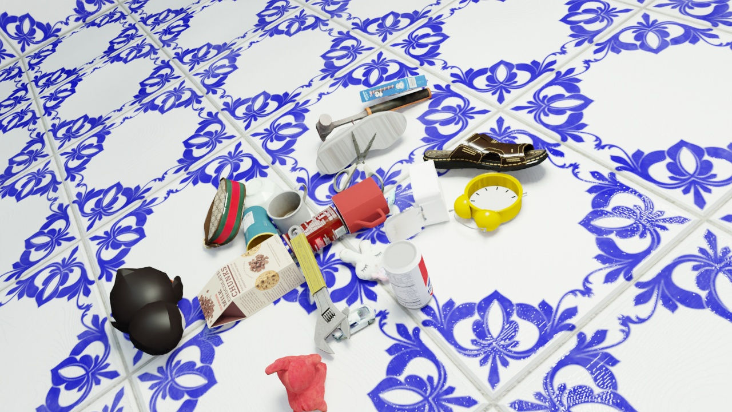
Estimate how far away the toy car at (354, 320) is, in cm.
96.8
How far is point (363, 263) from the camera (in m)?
1.023
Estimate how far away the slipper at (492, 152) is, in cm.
110.8
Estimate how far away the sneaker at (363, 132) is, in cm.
126.1
